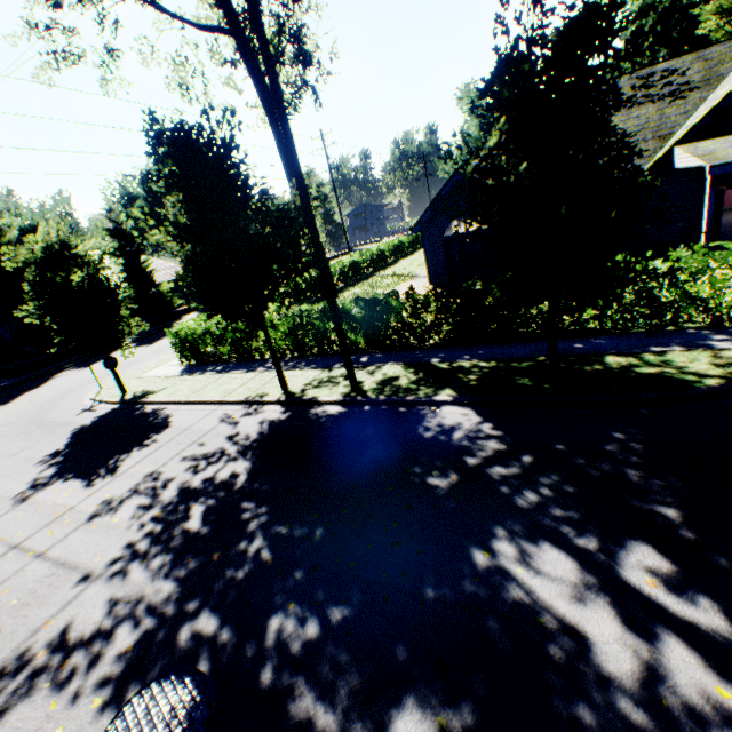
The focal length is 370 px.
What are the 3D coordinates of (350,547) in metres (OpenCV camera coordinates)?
(-0.21, 2.48, 5.00)

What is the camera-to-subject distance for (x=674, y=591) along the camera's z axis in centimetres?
360

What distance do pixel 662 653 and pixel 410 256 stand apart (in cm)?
3792

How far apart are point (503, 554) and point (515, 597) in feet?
1.79

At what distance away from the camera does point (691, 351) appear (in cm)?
752

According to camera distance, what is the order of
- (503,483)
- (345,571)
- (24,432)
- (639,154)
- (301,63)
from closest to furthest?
1. (345,571)
2. (503,483)
3. (639,154)
4. (24,432)
5. (301,63)

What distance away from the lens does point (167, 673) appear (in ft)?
13.1

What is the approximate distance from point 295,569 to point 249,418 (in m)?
5.53

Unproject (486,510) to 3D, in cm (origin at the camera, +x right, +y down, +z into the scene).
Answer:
(167, 200, 506)

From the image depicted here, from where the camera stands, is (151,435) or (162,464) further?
(151,435)

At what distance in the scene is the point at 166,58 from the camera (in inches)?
625

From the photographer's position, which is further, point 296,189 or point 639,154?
point 296,189

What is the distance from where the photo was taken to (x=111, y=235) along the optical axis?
30672 mm

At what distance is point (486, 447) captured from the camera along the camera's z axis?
6340mm

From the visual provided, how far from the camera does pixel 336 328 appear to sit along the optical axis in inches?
353

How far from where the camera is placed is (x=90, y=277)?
1230 cm

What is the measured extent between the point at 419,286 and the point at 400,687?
2000 cm

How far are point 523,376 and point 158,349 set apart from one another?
21328mm

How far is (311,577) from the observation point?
15.4ft

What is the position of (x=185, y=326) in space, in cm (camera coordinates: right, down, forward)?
(-801, -176, 1628)

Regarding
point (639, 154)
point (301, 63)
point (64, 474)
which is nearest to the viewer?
point (639, 154)

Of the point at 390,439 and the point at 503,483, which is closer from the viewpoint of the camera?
the point at 503,483

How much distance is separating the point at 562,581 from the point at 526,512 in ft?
3.30
